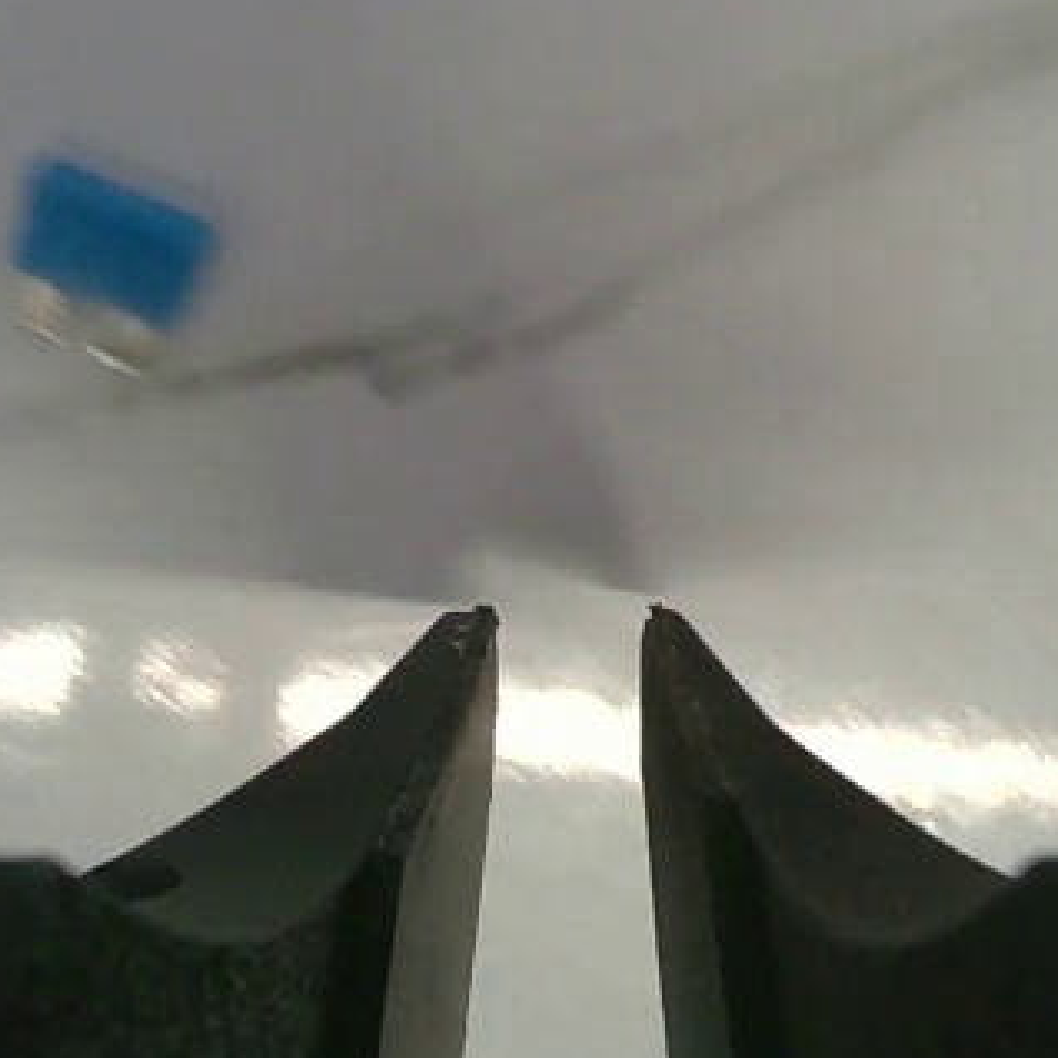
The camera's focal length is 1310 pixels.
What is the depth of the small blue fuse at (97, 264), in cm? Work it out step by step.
Physical span ~ 2.0 cm
Edge pixels: (18, 229), (188, 305)
Apparent span = sqrt((188 - 18)**2 + (305 - 229)**2) = 186 px
Depth = focal length * physical span / apparent span = 1310 * 2.0 / 186 = 14.1 cm
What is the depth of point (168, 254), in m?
0.142
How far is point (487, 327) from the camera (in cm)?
14.8
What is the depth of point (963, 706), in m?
0.171
